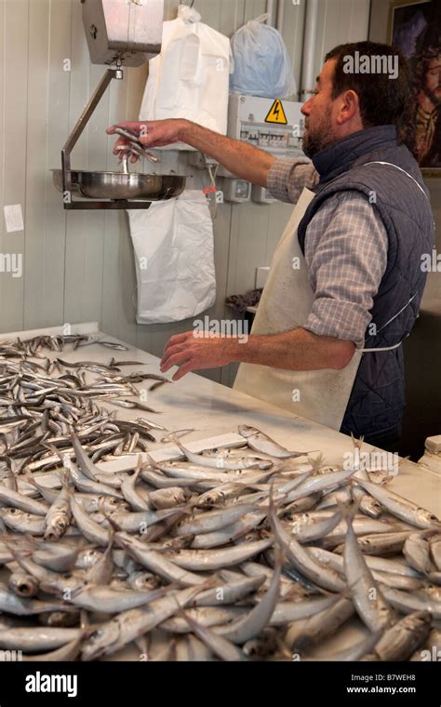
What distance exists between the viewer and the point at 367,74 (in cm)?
251

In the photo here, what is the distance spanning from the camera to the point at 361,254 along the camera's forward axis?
227 centimetres

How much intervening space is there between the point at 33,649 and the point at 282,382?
169cm

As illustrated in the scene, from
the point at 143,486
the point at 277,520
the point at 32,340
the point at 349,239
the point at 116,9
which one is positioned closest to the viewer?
the point at 277,520

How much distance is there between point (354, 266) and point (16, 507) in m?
1.25

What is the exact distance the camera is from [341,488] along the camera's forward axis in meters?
1.84

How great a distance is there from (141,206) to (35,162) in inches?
23.0

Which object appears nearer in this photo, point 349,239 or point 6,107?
point 349,239

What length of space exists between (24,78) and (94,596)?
2.76 m

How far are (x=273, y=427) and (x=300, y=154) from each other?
227 centimetres

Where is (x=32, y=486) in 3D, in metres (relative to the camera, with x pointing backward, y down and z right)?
(-1.83, 0.34, -0.48)

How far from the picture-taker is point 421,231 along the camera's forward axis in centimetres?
246

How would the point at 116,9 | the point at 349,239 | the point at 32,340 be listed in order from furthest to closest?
the point at 32,340
the point at 116,9
the point at 349,239

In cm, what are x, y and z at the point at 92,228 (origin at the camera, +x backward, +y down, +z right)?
(-372, -65, -66)

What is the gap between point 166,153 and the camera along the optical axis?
12.6 ft

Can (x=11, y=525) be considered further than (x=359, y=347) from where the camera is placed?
No

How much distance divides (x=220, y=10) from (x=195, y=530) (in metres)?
3.18

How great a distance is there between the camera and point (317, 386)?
2.65m

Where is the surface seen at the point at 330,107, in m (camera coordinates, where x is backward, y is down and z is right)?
(-2.58, -0.88, 0.40)

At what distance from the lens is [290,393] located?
276 centimetres

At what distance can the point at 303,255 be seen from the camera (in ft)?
8.76

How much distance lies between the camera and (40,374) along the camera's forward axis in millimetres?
2883

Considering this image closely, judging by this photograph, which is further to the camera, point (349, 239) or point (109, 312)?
point (109, 312)
